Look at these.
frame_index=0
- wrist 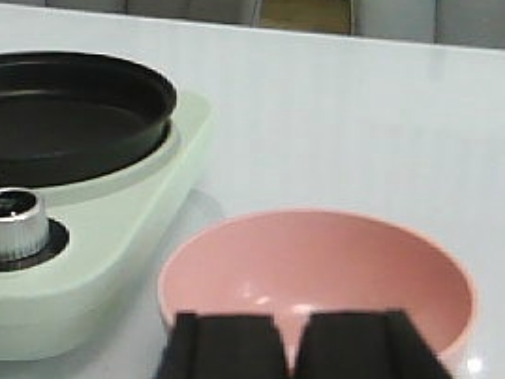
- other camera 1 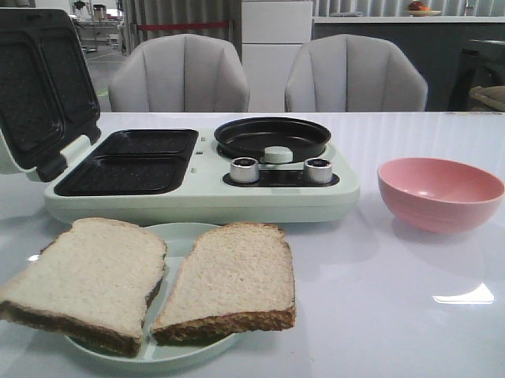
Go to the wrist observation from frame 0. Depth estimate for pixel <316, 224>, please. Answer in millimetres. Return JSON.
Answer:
{"estimate_mm": 443}
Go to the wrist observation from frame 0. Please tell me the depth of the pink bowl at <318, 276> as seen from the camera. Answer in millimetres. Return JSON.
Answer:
{"estimate_mm": 439}
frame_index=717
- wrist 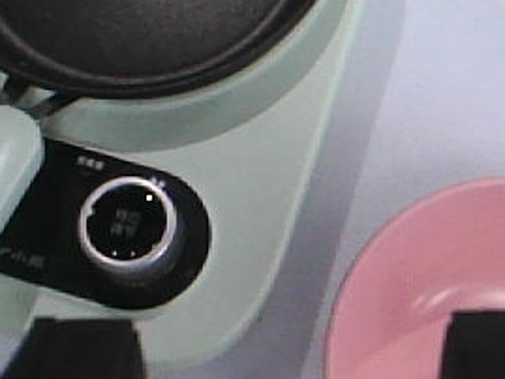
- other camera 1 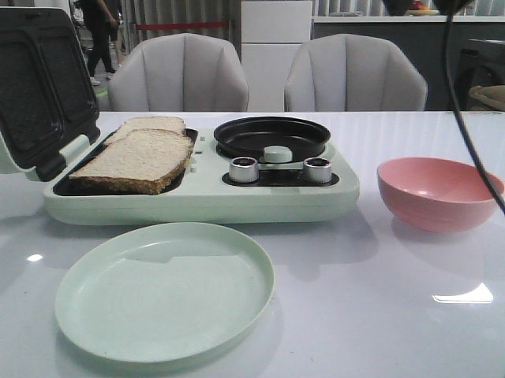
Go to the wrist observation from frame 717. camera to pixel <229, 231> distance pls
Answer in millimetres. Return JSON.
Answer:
{"estimate_mm": 320}
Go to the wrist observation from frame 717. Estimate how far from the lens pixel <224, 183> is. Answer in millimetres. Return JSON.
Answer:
{"estimate_mm": 326}
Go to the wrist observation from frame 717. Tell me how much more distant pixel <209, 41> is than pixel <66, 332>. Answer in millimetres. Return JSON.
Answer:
{"estimate_mm": 234}
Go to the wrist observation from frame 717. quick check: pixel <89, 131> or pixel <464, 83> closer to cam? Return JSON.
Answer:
{"estimate": "pixel <89, 131>"}
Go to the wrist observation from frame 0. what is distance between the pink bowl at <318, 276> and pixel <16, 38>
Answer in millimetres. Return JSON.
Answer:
{"estimate_mm": 538}
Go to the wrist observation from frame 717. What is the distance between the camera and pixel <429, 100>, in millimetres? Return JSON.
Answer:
{"estimate_mm": 392}
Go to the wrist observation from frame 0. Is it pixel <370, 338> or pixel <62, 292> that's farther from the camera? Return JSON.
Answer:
{"estimate": "pixel <62, 292>"}
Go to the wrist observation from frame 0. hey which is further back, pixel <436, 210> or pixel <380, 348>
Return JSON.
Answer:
{"estimate": "pixel <436, 210>"}
